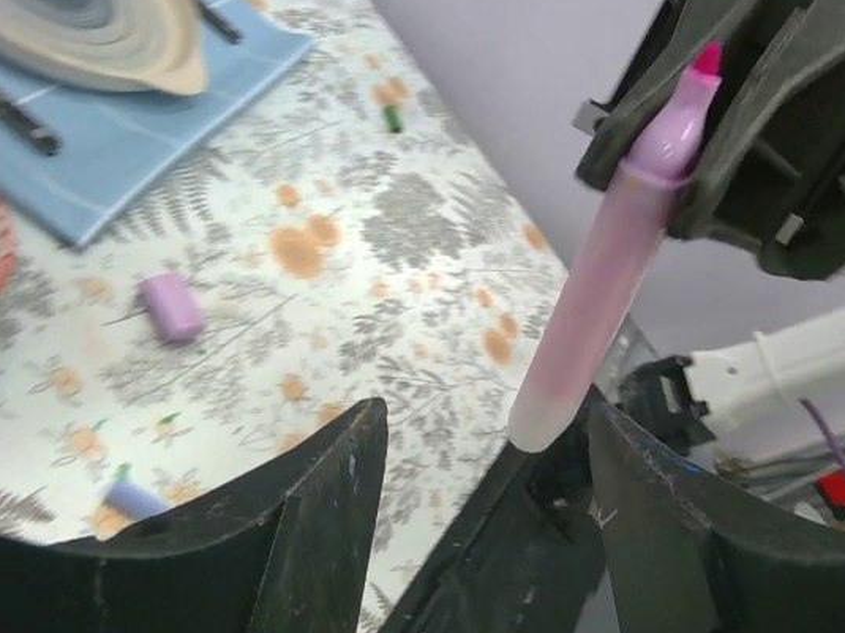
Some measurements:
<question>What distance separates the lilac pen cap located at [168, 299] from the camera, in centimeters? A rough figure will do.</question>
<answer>about 37 cm</answer>
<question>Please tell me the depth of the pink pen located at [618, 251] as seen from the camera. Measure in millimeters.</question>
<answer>about 133 mm</answer>
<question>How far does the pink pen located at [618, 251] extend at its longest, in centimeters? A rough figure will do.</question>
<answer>about 11 cm</answer>
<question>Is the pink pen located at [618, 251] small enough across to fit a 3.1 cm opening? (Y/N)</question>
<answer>Y</answer>
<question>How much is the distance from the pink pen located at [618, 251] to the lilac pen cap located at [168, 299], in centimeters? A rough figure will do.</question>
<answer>about 32 cm</answer>
